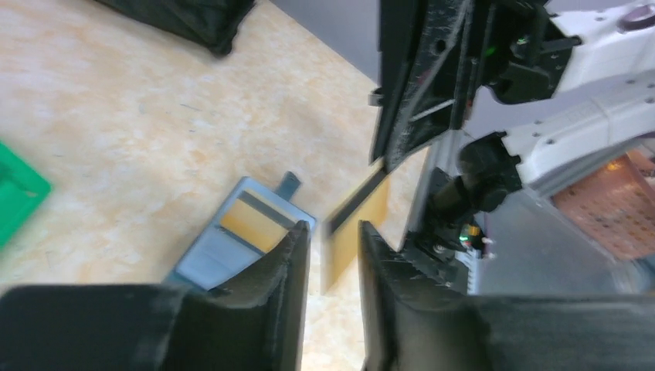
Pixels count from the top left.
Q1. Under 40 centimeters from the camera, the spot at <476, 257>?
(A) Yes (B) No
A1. (B)

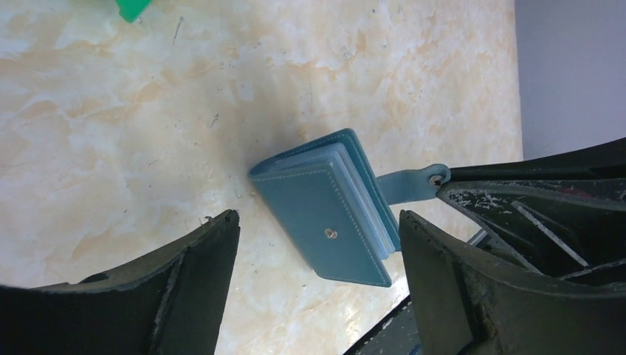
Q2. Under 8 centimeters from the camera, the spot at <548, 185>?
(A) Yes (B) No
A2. (B)

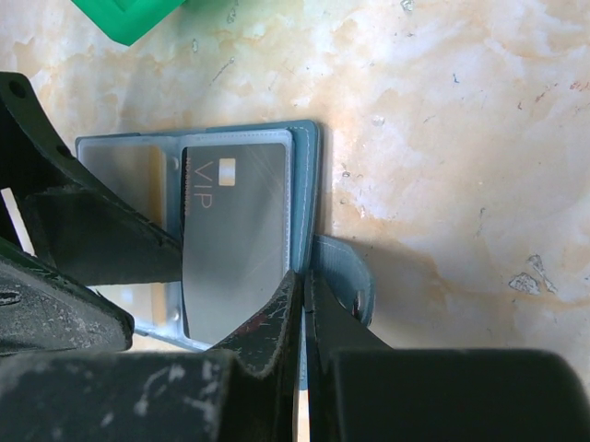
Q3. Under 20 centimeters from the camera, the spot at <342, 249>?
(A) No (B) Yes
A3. (B)

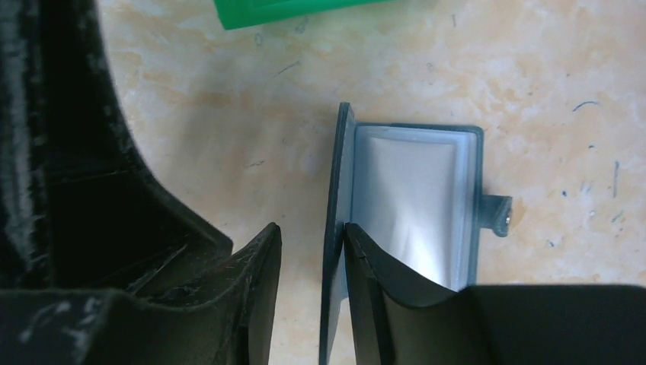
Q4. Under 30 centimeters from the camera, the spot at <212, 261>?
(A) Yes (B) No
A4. (A)

